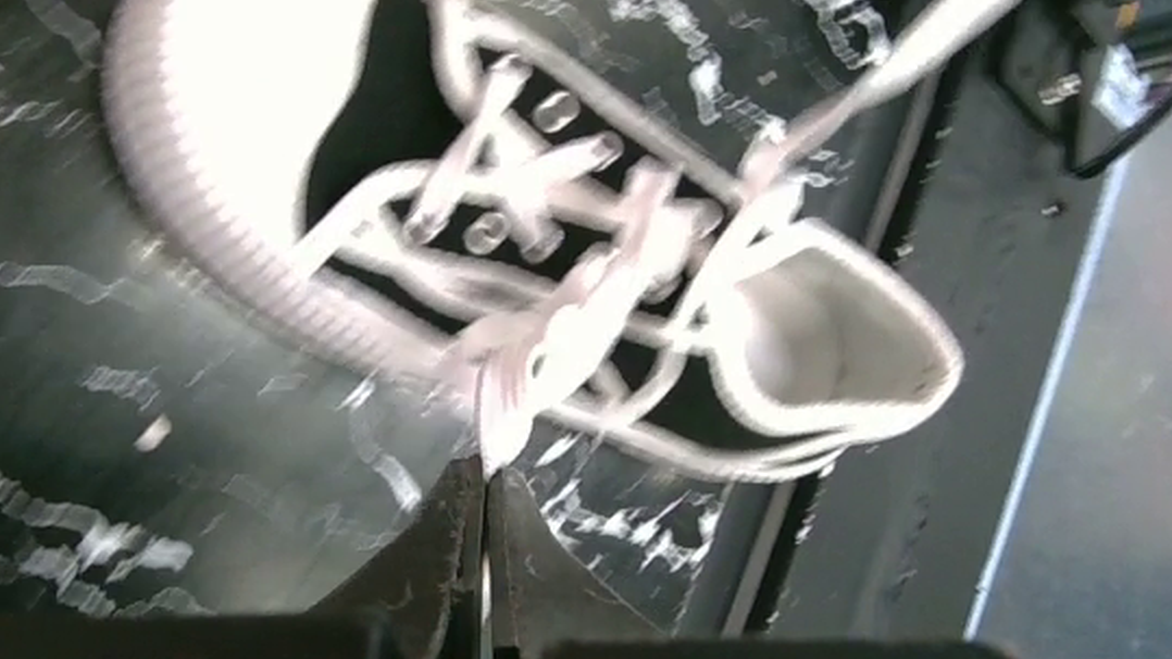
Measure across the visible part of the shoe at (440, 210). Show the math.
Physical size ≈ 22.1 cm
Edge pixels: (111, 28), (861, 442)
Size in the image = √((861 - 111)² + (442 - 28)²) = 857 px
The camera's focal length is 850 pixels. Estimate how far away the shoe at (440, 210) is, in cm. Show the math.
Distance = focal length × physical size / size in the image = 850 × 22.1 / 857 = 21.9 cm
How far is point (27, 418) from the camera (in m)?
0.210
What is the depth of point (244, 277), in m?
0.209
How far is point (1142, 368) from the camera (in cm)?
44.9
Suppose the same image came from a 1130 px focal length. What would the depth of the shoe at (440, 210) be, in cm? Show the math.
Distance = focal length × physical size / size in the image = 1130 × 22.1 / 857 = 29.1 cm
